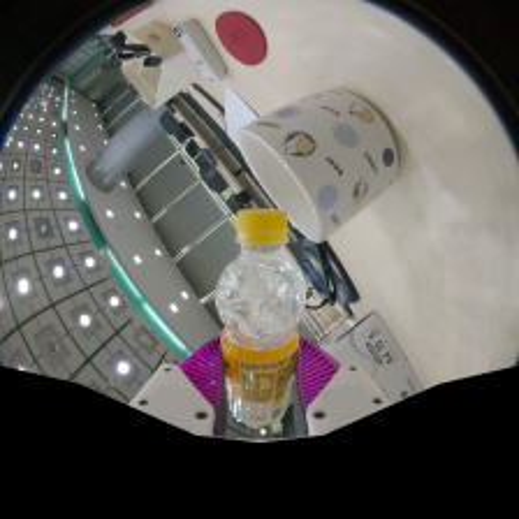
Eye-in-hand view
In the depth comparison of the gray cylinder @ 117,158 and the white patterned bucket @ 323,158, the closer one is the white patterned bucket.
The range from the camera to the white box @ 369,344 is 0.35 m.
